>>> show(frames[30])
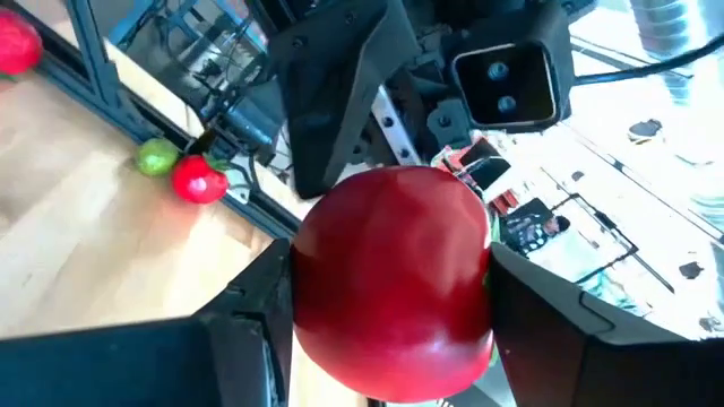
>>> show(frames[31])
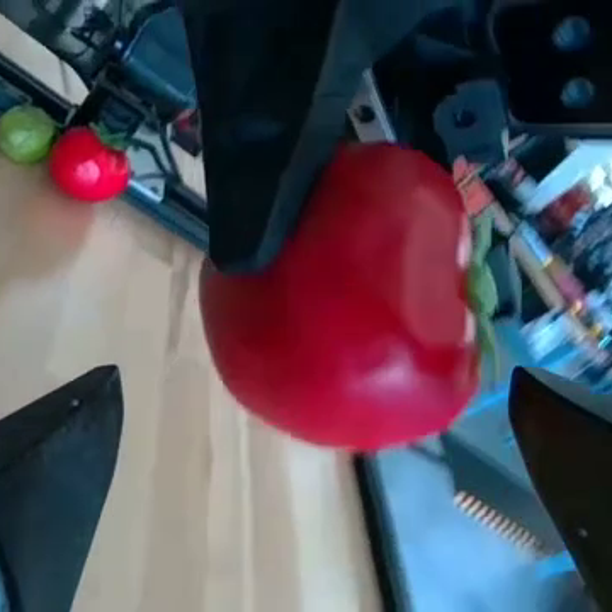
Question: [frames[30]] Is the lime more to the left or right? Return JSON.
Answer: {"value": "left"}

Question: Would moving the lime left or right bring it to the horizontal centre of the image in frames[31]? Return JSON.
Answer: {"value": "right"}

